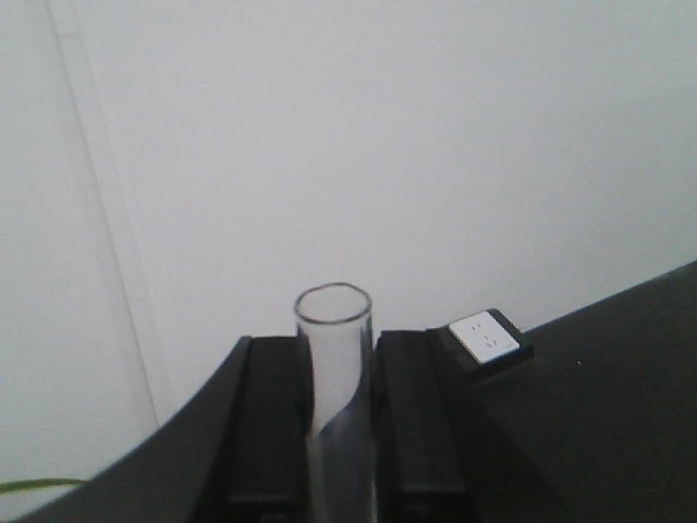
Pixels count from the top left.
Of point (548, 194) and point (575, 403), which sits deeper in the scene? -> point (548, 194)
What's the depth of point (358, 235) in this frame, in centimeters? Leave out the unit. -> 83.3
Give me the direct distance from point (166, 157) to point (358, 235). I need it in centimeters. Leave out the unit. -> 30.7
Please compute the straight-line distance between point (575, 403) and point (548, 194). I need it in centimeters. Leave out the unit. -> 41.2
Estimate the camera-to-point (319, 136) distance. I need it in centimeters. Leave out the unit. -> 78.8
